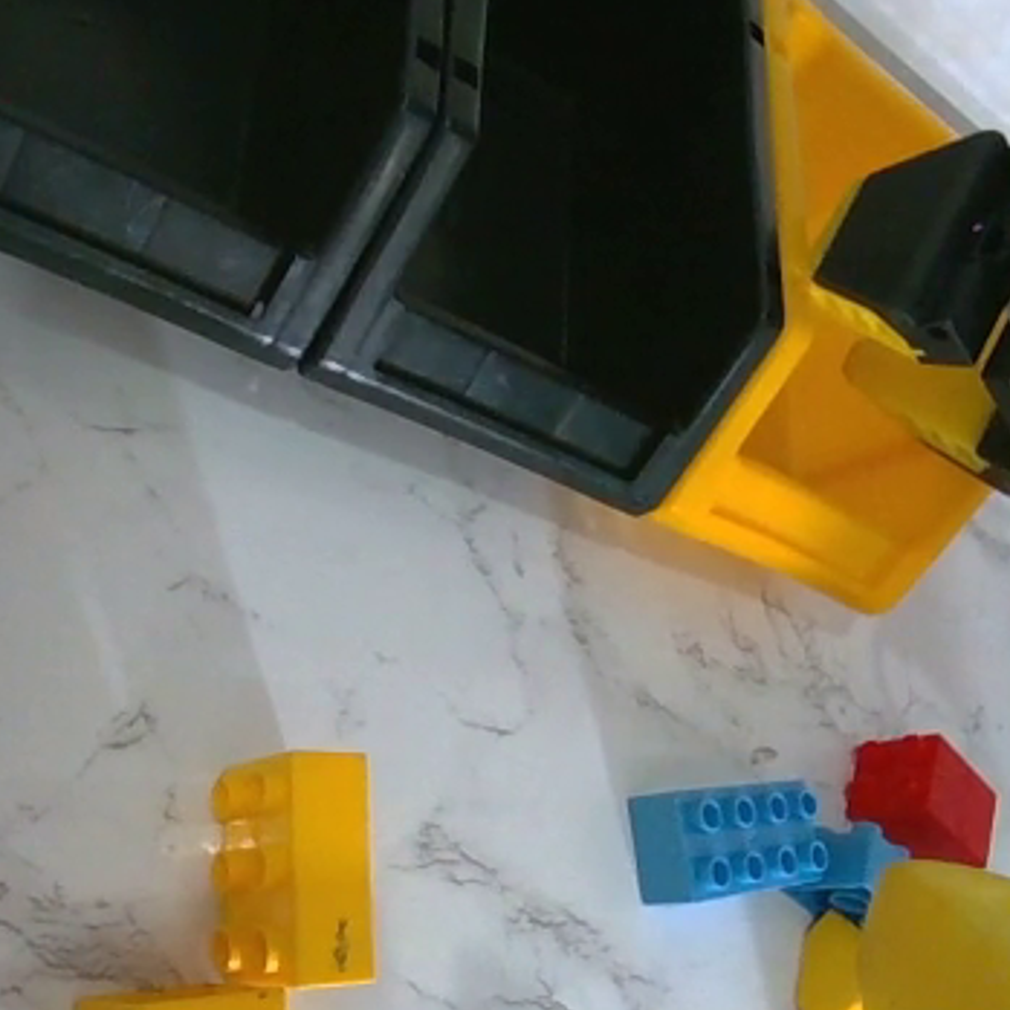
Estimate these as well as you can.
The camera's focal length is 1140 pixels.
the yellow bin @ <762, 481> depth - 0.345 meters.
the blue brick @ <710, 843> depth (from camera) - 0.326 meters.
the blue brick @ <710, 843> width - 0.030 meters.
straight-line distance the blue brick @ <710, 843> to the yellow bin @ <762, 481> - 0.109 meters.
